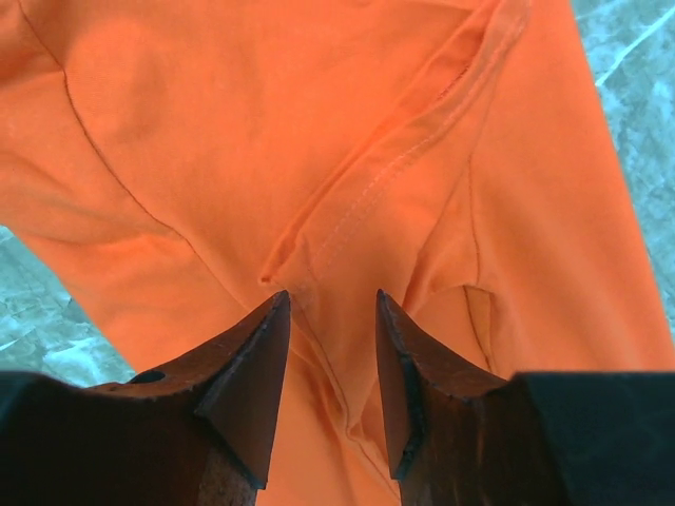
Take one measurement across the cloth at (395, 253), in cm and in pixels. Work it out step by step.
Real size ≈ 28.1 cm
Edge pixels: (36, 253), (645, 253)
Size in the image = 645 − 36 = 609 px
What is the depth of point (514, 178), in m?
0.19
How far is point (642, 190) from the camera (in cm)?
20.7
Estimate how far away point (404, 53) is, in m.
0.16
